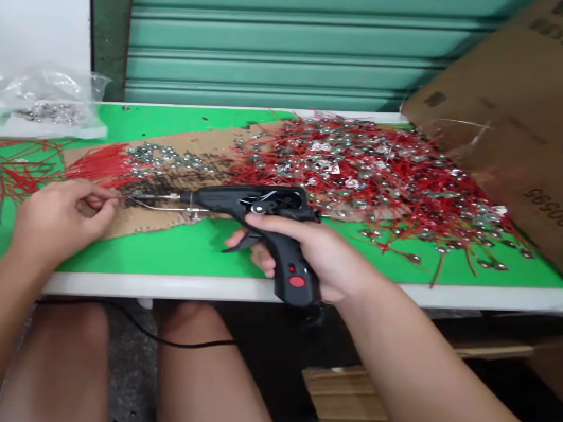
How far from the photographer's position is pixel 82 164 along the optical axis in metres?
0.374

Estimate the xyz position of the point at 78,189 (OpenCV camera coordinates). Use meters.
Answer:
(-0.193, -0.024, 0.299)

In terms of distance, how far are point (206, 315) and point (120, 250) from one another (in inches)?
9.49

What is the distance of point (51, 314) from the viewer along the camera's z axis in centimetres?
38.8

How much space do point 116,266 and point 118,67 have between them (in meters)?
0.402

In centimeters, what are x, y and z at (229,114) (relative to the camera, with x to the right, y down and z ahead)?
(-7.2, -20.8, 55.8)

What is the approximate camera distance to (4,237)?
29.0cm

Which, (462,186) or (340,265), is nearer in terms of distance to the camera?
(340,265)

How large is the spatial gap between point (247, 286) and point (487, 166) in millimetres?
407

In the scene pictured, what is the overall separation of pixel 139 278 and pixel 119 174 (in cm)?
17.3

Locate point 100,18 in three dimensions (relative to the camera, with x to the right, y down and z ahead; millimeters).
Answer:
(-213, -342, 361)

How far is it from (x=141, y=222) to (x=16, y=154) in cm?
22.4

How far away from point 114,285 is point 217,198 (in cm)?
16.1

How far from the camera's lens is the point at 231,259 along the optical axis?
0.390m

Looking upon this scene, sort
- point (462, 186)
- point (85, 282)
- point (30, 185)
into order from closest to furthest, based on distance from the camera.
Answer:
point (85, 282) → point (30, 185) → point (462, 186)

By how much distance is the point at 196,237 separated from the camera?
38.9 centimetres

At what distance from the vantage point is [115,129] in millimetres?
449

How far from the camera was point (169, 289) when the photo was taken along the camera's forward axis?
342mm

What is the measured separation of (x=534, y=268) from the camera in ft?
1.836

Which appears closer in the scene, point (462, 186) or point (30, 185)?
point (30, 185)

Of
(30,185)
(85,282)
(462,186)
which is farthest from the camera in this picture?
(462,186)

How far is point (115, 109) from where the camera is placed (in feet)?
1.538
